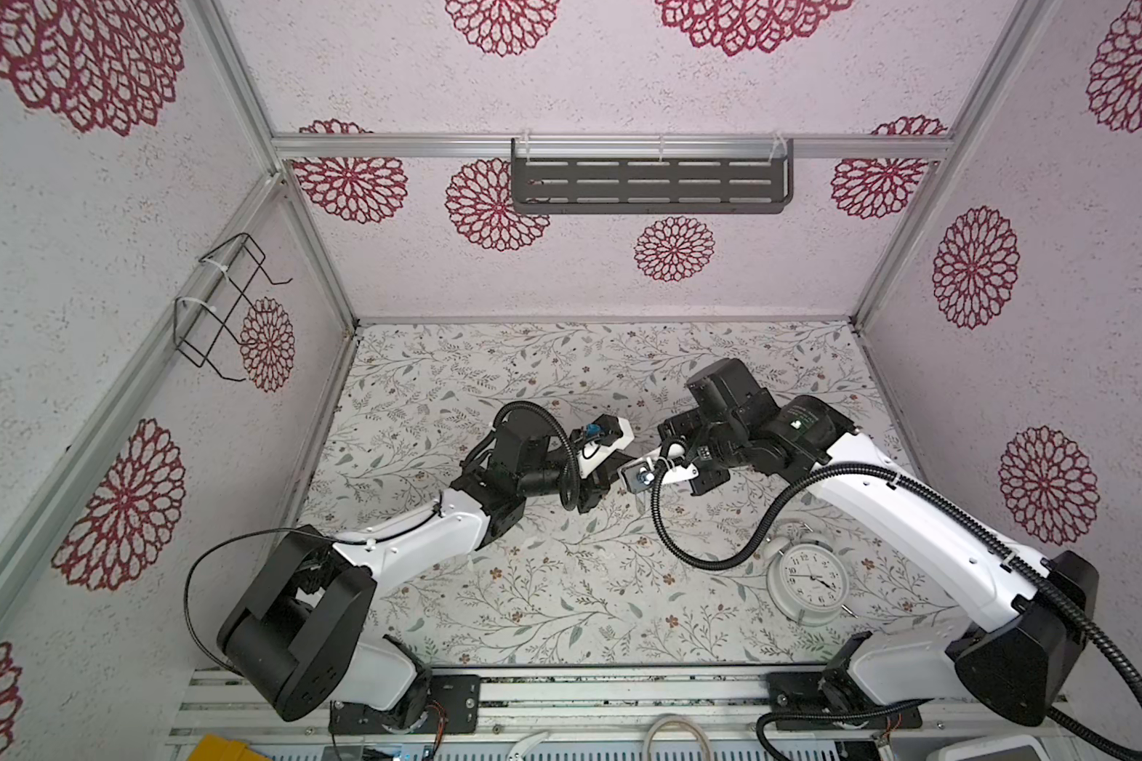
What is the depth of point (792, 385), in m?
1.129
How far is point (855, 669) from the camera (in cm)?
63.6
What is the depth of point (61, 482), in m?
0.564
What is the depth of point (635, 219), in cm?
108.5
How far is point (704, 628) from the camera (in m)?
0.822
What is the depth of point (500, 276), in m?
1.185
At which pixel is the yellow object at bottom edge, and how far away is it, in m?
(212, 746), 0.709 m
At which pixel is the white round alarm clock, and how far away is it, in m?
(807, 583), 0.826 m
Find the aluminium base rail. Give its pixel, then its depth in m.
(531, 706), 0.770 m
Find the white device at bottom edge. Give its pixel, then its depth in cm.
(1018, 747), 68.7 cm
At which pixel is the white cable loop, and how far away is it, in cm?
(649, 733), 72.0 cm
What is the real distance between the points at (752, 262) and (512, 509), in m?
0.802
